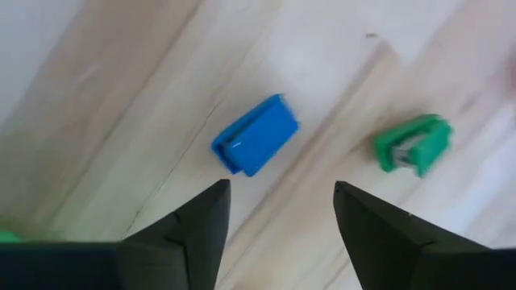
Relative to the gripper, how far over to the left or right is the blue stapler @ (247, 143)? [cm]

1.5 cm to the left.

